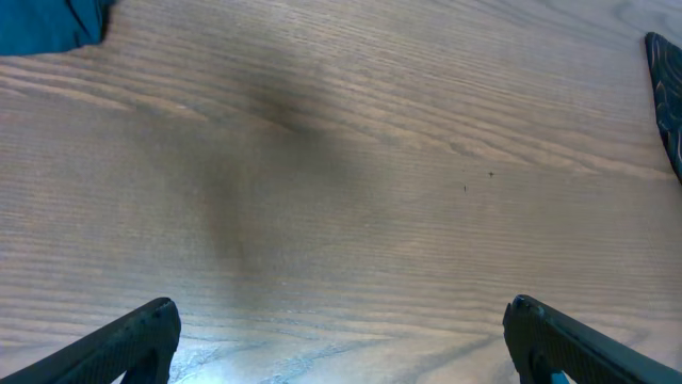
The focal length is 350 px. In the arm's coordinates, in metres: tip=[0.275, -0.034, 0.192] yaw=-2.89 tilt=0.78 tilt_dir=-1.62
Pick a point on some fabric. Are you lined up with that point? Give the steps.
Fabric: pixel (46, 26)
Going straight down, the gripper lands at: (270, 298)
Offset right in the picture ≈ -0.187 m
Offset up in the picture ≈ 0.201 m
Picture right, in the arm's axes = (cos(yaw), sin(yaw)) = (cos(-2.89), sin(-2.89)) = (-0.969, -0.249)
Picture up, in the arm's axes = (-sin(yaw), cos(yaw)) = (0.249, -0.969)
Move = offset right · picture right + offset up · picture up = -0.187 · (-0.969, -0.249) + 0.201 · (0.249, -0.969) = (0.231, -0.148) m
New position = tip + move = (0.275, -0.034) + (0.231, -0.148) = (0.506, -0.182) m
Distance to move = √(0.231² + (-0.148)²) = 0.274 m
Lined up (within 0.02 m)? 0.274 ≥ 0.02, so no
